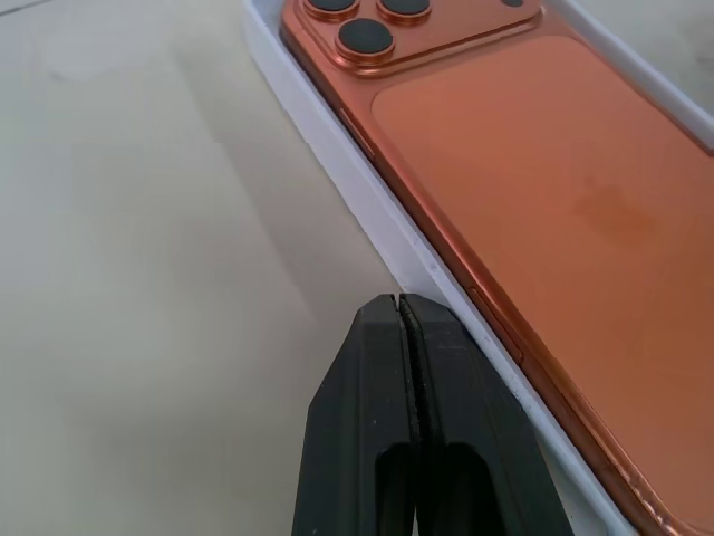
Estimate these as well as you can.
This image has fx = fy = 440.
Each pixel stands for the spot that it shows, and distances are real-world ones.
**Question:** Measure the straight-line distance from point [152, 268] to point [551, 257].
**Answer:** Roughly 8.7 centimeters

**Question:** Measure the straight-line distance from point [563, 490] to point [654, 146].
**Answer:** Roughly 8.2 centimeters

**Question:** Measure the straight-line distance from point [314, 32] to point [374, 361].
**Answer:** Roughly 8.5 centimeters

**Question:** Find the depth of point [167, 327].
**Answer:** Roughly 9.5 centimeters

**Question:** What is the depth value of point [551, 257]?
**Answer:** Roughly 8.8 centimeters

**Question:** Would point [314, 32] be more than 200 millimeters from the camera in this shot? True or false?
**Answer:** False

